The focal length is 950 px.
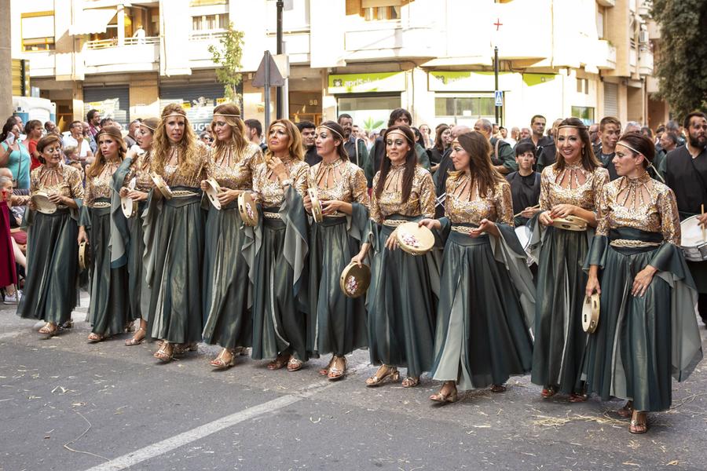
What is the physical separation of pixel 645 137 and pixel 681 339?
1.41 meters

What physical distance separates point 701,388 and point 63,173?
6.57m

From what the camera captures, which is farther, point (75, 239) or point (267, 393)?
point (75, 239)

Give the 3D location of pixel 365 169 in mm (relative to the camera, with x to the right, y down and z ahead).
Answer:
(180, -969, 14031)

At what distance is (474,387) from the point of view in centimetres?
710

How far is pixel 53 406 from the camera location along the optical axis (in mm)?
7164

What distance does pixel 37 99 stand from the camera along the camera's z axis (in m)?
24.5

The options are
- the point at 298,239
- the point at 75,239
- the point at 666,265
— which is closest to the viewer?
the point at 666,265

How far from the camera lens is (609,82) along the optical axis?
44094 mm

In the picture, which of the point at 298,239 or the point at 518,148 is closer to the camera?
the point at 298,239

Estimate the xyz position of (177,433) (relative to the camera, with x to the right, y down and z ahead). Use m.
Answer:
(-1.19, 1.33, 6.39)

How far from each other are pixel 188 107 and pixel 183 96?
1.71ft

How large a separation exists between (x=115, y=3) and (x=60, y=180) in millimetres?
31396

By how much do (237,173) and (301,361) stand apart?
178cm

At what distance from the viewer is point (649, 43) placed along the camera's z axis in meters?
48.4

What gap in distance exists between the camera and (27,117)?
2195cm

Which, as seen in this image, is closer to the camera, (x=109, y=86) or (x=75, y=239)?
(x=75, y=239)

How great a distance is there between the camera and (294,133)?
8391 mm

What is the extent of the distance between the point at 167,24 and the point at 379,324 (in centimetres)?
3307

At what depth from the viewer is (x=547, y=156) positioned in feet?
42.4

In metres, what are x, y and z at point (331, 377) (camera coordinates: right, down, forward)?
(-0.18, 1.18, 7.88)

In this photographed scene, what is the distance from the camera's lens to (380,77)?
35062mm

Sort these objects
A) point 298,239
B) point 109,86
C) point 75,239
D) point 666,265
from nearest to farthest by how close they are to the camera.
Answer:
point 666,265 < point 298,239 < point 75,239 < point 109,86
